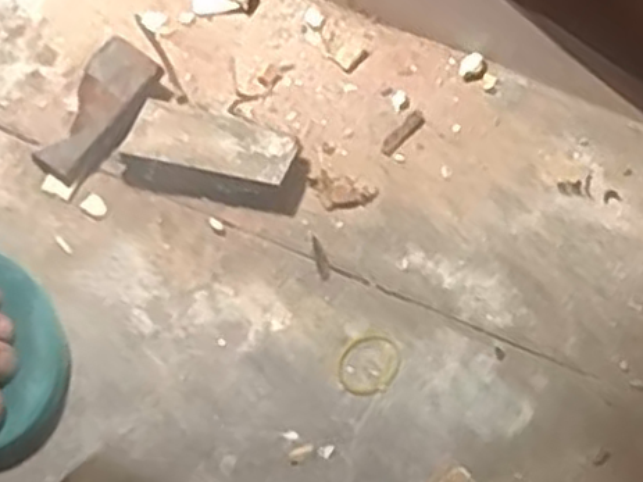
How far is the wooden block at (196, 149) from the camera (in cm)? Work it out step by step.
Opposite edges: (132, 126), (293, 160)
Physical size ≈ 8.6 cm
Size in the image = √((293 − 132)² + (160 − 126)²) = 165 px
Focal length ≈ 910 px
Distance from the camera = focal length × physical size / size in the image = 910 × 8.6 / 165 = 47.4 cm
